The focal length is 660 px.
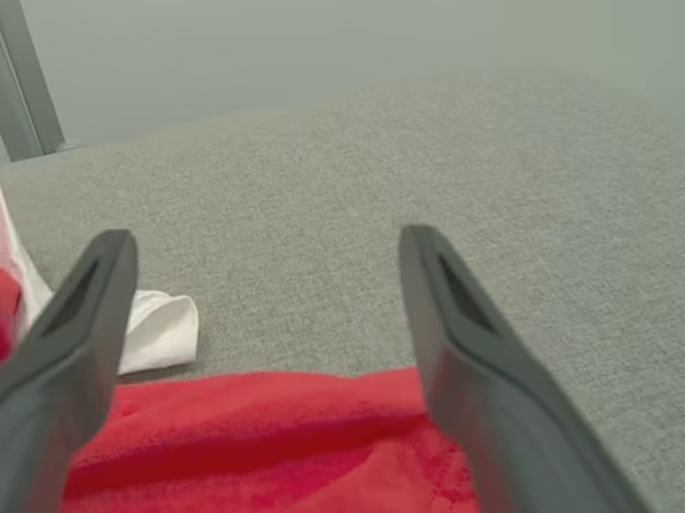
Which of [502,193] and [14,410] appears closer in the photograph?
[14,410]

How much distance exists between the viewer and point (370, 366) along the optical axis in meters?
0.271

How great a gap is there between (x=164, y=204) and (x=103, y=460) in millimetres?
225

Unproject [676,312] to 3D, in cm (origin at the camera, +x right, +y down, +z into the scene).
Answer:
(13.4, 2.2, 29.3)

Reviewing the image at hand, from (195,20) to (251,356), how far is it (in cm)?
58.9

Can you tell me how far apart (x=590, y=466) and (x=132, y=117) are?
31.37 inches

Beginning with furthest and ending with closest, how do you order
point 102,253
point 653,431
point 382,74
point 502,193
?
1. point 382,74
2. point 502,193
3. point 653,431
4. point 102,253

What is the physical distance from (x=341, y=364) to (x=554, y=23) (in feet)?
2.526

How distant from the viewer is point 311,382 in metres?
0.200

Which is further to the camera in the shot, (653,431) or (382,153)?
(382,153)

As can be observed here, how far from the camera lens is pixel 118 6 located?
0.714m

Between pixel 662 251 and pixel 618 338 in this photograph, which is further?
pixel 662 251

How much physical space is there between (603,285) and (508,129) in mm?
161

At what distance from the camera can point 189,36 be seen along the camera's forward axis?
0.759 metres

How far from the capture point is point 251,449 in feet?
0.615

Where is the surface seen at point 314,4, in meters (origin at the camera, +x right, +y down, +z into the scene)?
(-0.033, -0.305, 0.783)

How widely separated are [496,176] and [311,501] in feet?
0.825

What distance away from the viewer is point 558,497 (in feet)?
0.232

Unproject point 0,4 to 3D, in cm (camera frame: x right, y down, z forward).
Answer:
(-38.0, -28.1, 67.2)

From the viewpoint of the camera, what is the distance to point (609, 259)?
322mm

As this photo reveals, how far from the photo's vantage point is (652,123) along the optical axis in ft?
1.446

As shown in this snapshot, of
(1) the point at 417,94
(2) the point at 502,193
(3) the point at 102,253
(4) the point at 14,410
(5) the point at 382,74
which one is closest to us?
(4) the point at 14,410

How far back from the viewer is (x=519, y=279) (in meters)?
0.311
